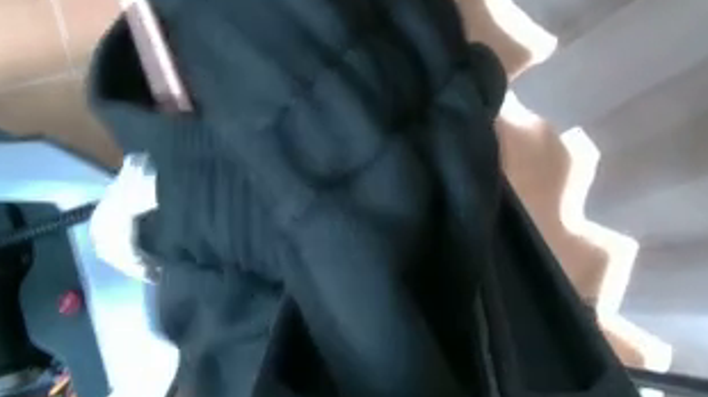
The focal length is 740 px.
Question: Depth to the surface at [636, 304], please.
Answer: 1.38 m

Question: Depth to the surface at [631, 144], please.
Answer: 1.23 m

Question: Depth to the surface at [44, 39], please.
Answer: 1.25 m

